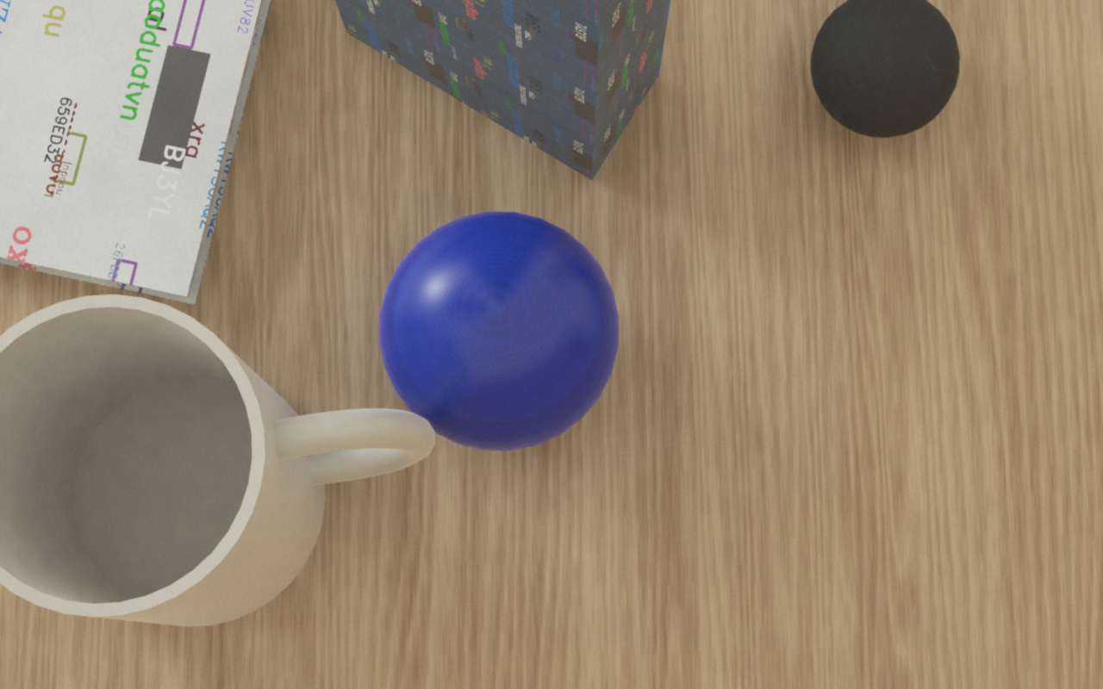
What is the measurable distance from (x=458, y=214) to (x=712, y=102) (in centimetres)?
8.4

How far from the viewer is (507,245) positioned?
1.675 ft

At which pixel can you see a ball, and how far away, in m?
[499,331], 0.502 m

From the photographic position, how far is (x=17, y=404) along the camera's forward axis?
48.7cm

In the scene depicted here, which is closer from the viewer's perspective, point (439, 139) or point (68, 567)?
point (68, 567)

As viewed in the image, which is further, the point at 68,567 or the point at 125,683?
the point at 125,683

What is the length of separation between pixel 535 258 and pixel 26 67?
17.3cm

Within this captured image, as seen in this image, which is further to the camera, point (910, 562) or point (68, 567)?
point (910, 562)

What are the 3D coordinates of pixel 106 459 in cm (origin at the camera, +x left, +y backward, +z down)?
(12.9, -56.0, 3.3)

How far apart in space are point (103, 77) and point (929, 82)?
0.24m

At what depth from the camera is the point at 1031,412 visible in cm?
56.4

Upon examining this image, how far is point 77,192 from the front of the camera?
564 millimetres

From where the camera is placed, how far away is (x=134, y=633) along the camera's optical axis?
1.822 feet

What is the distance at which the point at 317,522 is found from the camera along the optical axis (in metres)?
0.55

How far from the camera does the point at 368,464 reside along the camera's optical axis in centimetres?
53.0

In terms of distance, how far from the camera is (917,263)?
0.57m

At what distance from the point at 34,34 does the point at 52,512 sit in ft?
0.48

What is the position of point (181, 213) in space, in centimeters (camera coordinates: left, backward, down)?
(10.8, -56.2, -3.8)
